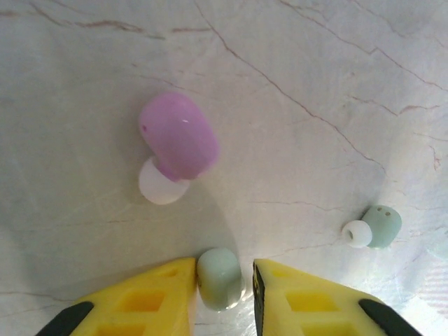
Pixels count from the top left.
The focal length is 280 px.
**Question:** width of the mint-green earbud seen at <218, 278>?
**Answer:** 1.4 centimeters

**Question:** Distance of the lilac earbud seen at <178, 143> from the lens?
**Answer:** 5.9 centimeters

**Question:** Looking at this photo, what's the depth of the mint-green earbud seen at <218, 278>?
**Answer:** 8.4 centimeters

